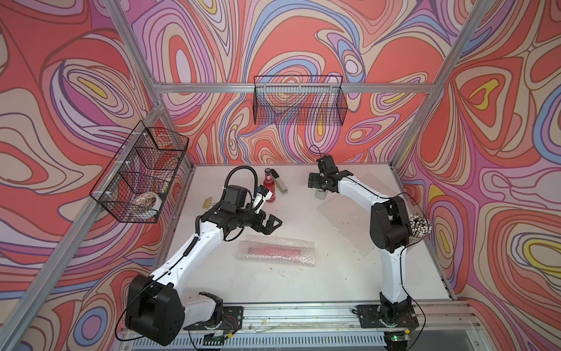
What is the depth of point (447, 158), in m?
0.861
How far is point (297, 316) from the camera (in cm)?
76.6
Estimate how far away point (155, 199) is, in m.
0.715
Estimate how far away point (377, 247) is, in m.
0.600
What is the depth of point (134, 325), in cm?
41.6
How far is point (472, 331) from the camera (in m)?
0.724
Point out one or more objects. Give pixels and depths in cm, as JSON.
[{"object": "patterned bowl in basket", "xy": [147, 204], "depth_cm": 73.2}]
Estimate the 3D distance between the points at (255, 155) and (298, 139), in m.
0.257
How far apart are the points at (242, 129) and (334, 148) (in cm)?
50.9
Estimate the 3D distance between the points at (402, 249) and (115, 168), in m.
0.907
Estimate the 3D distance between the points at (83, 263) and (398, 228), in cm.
88.0
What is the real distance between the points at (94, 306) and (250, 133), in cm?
88.1
